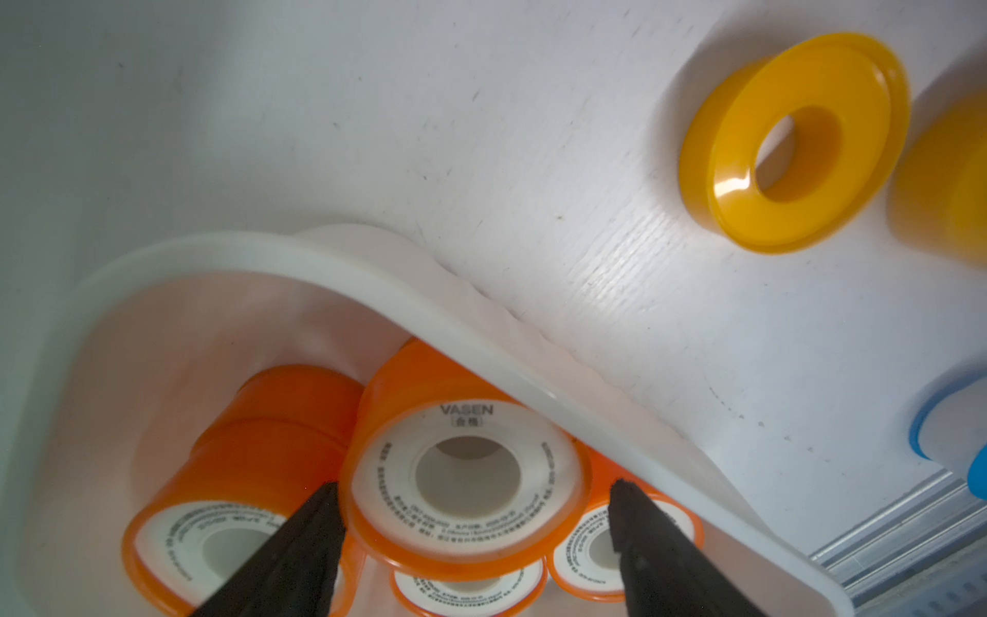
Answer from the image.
How much approach distance remains between the fingertips and the orange roll @ x=501, y=596? I need it in centimeters. Just the number.
=> 2.4
Can you tell me the distance from the gripper's fingers to the white storage box @ x=101, y=425? I need it in centimeters. Just the number.
=> 10.3
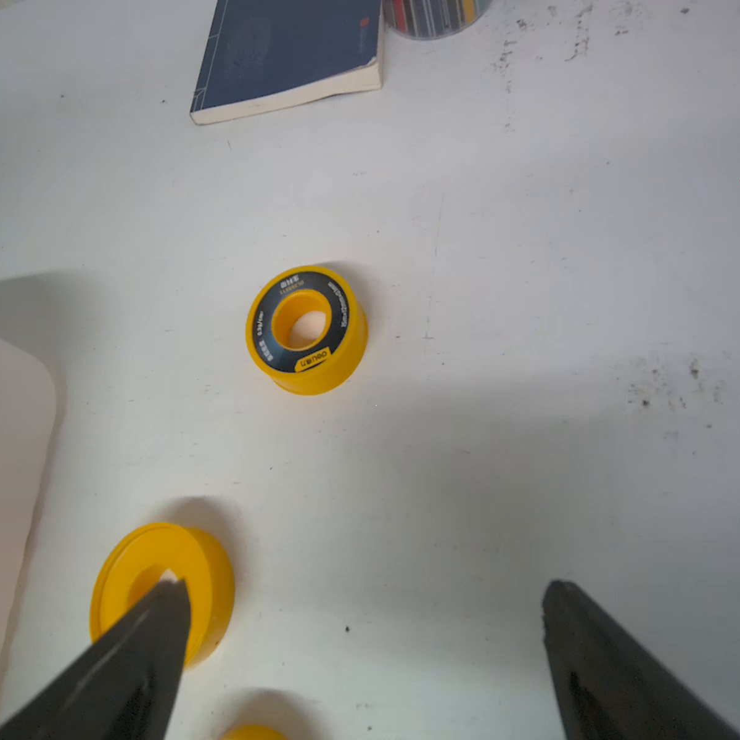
How much approach distance remains between the fingertips and the dark blue book @ x=288, y=52? I need it in centimeters. Just the number.
=> 26.8
Can you tell me the distance from the gripper's fingers to the labelled yellow spool @ x=309, y=368? I need it in centimeters. Just the number.
=> 10.4
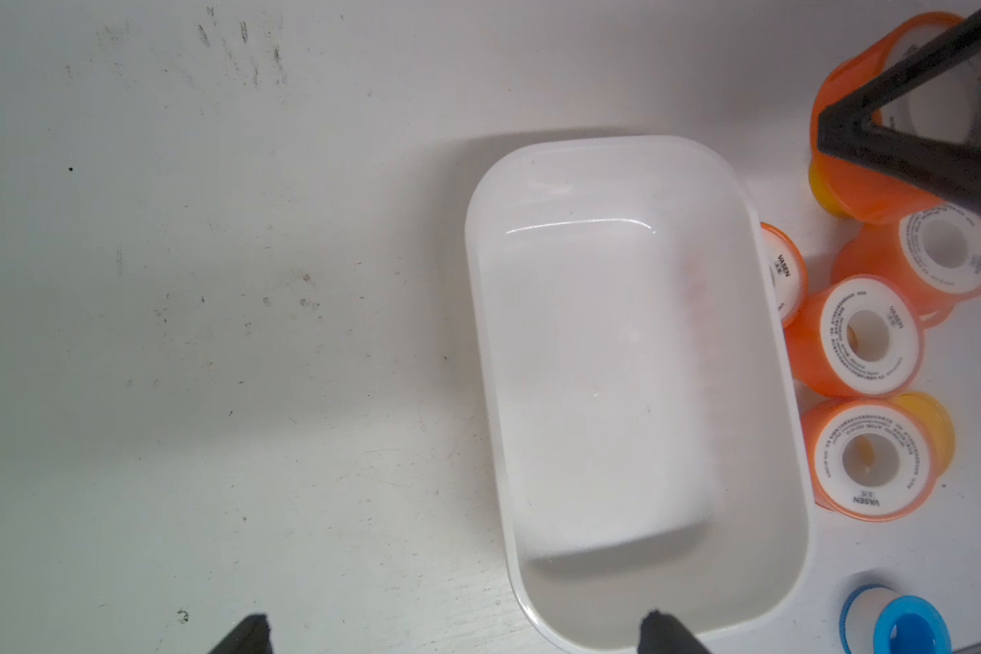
How much approach distance remains between the fingertips and the orange sealing tape spool @ x=852, y=336? I need it in centimeters. Just the number.
=> 21.6
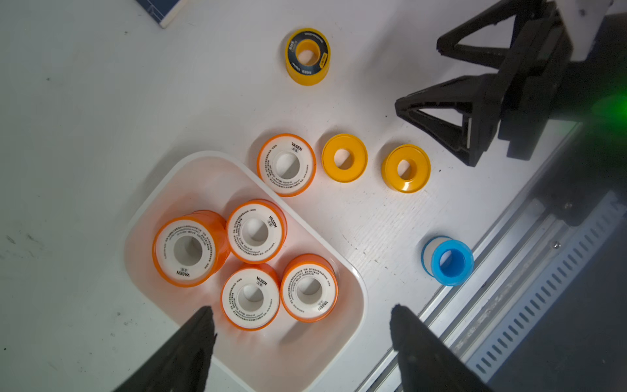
How much approach distance remains between the fingertips and the orange sealing tape spool @ x=190, y=245? I need it in centimeters. Just the number.
=> 13.4
